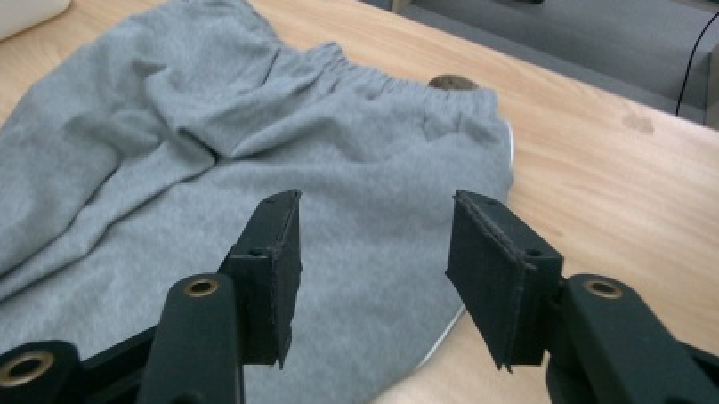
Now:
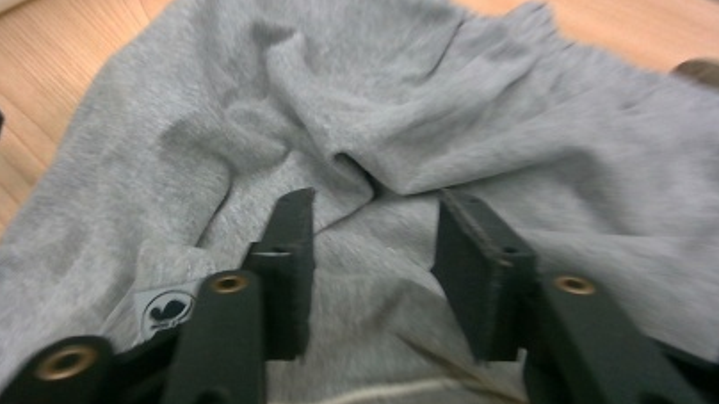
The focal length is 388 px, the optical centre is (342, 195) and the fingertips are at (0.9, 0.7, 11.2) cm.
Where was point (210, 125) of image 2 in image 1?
[100, 119]
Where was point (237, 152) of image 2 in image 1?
[120, 138]
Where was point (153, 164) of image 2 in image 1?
[59, 143]
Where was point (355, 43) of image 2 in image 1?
[208, 72]
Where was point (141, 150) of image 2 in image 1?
[50, 134]
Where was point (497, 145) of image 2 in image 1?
[286, 121]
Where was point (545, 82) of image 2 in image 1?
[325, 87]
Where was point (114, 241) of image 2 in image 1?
[30, 190]
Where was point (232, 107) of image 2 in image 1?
[118, 113]
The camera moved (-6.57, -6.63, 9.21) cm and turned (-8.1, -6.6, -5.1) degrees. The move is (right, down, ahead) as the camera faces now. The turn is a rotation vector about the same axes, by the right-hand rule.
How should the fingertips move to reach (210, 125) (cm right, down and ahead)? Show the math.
Match in image 1: (100, 119)
Lens distortion: small
Without the rotation = (100, 119) rotated by (8.1, 6.6, 5.1) degrees = (160, 48)
Parallax in y = 48 - 125 = -77 px
Pixels from centre = 48 - 195 = -147 px
Depth = (focal length * move down - pixels from centre * move ahead) / parallax = (388 * (-6.63) - (-147) * 9.21) / (-77) = (-2572.44 - (-1353.87)) / (-77) = -1218.57 / (-77) = 15.8 cm
Right of the camera = (x - centre x) * depth / focal length = (210 - 342) * 15.8 / 388 = -5.4 cm
Down from the camera = (y - centre y) * depth / focal length = (125 - 195) * 15.8 / 388 = -2.9 cm
Offset = (right, down, depth) - fingertips = (-5.4, -2.9, 15.8) - (0.9, 0.7, 11.2) = (-6.3, -3.6, 4.6) cm
Between the fingers? no
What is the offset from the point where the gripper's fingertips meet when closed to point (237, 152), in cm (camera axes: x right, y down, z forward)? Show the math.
Match in image 1: (120, 138)
Lens distortion: small
Without the rotation = (120, 138) rotated by (8.1, 6.6, 5.1) degrees = (178, 68)
Parallax in y = 68 - 152 = -84 px
Pixels from centre = 68 - 195 = -127 px
Depth = (focal length * move down - pixels from centre * move ahead) / parallax = (388 * (-6.63) - (-127) * 9.21) / (-84) = (-2572.44 - (-1169.67)) / (-84) = -1402.77 / (-84) = 16.7 cm
Right of the camera = (x - centre x) * depth / focal length = (237 - 342) * 16.7 / 388 = -4.5 cm
Down from the camera = (y - centre y) * depth / focal length = (152 - 195) * 16.7 / 388 = -1.9 cm
Offset = (right, down, depth) - fingertips = (-4.5, -1.9, 16.7) - (0.9, 0.7, 11.2) = (-5.4, -2.6, 5.5) cm
Between the fingers? no
